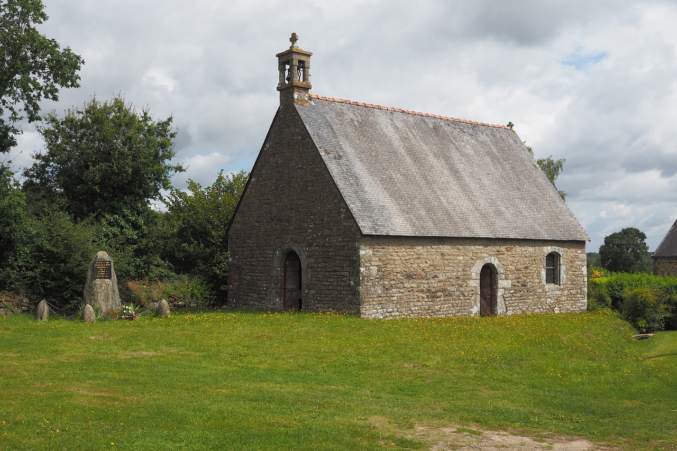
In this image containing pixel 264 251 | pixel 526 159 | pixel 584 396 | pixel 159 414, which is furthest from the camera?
pixel 526 159

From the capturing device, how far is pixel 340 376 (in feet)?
43.3

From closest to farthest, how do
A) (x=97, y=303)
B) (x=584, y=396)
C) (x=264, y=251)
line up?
(x=584, y=396) < (x=97, y=303) < (x=264, y=251)

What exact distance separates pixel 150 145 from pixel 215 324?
44.0ft

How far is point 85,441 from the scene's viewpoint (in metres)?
8.40

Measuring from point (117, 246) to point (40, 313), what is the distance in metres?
7.81

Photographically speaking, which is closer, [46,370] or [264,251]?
[46,370]

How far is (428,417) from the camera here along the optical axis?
10.3m

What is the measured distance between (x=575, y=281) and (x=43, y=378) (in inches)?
893

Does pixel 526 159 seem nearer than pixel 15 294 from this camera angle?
No

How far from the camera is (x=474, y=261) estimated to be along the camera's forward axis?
23922mm

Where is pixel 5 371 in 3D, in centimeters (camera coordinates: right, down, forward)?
(-654, 288, 1235)

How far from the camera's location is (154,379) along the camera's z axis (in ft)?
39.7

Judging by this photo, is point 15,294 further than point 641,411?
Yes

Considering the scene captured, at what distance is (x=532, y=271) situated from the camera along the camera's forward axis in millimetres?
26156

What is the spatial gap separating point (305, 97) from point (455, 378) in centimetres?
1387

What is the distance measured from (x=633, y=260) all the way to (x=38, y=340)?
55.9 m

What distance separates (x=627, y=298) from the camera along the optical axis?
26031 mm

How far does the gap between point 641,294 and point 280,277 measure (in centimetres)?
1457

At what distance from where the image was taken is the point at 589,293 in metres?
29.5

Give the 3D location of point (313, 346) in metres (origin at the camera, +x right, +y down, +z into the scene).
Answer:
(-0.64, 3.07, 16.02)

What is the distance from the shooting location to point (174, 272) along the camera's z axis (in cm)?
2927

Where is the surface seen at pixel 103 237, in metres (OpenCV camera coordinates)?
(-10.14, 0.53, 27.19)
